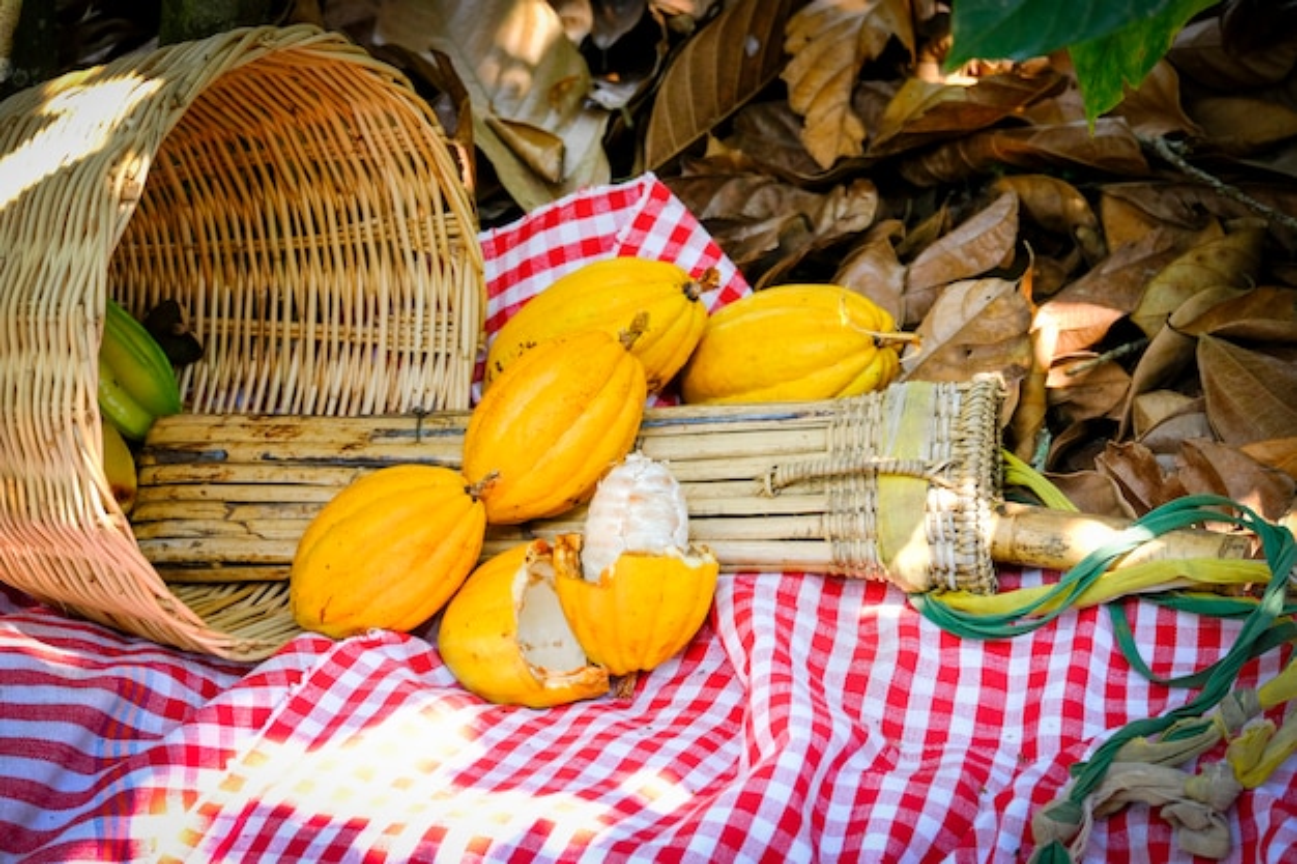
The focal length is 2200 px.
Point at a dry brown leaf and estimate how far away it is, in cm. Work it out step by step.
Location: (1030, 152)
Edge pixels: (900, 164), (1138, 144)
Span in pixels = √((1138 - 900)² + (164 - 144)²) = 239 px
Actual span ≈ 18.0 cm
Depth = focal length × actual span / span in pixels = 2200 × 18.0 / 239 = 165.7 cm
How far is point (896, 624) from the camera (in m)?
1.373
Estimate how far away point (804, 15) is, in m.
1.799
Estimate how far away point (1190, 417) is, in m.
1.476
